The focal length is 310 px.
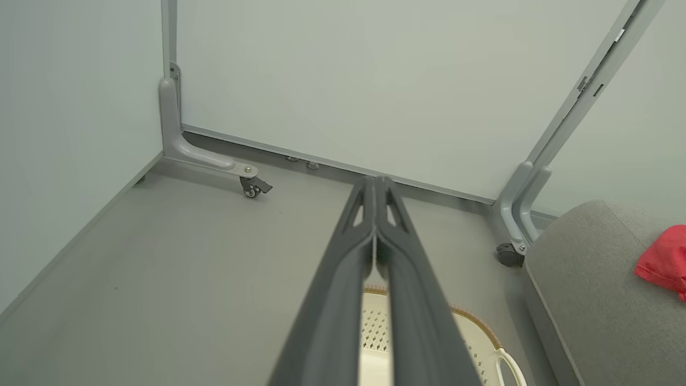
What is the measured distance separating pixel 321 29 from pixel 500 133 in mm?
539

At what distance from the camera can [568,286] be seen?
56.3cm

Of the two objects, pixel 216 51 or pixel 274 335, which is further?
pixel 216 51

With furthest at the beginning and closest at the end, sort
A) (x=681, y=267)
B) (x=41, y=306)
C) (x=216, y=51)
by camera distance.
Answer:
(x=216, y=51) → (x=41, y=306) → (x=681, y=267)

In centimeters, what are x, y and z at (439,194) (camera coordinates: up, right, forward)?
(-0.4, 32.7, 103.3)

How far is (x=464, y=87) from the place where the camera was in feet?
2.429

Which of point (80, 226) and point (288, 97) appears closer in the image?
point (80, 226)

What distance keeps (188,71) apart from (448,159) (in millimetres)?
709

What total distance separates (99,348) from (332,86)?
0.657m

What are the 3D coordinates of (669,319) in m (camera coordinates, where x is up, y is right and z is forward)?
(-0.180, 0.456, 0.396)

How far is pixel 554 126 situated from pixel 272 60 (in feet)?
2.483

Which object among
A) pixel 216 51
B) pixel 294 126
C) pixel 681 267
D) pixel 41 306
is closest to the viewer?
pixel 681 267

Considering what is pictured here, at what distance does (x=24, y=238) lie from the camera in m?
0.414

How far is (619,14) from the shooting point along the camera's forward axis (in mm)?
620

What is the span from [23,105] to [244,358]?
0.457 meters

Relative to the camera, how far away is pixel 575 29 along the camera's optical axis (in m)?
0.645

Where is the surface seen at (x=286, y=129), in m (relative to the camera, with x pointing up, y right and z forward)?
(0.170, -0.147, 0.831)

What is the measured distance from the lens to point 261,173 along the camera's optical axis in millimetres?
891

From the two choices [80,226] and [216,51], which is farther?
[216,51]

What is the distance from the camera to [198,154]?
0.736m

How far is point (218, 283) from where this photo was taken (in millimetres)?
617

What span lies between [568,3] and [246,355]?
95.2 centimetres

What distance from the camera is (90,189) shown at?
1.707 feet
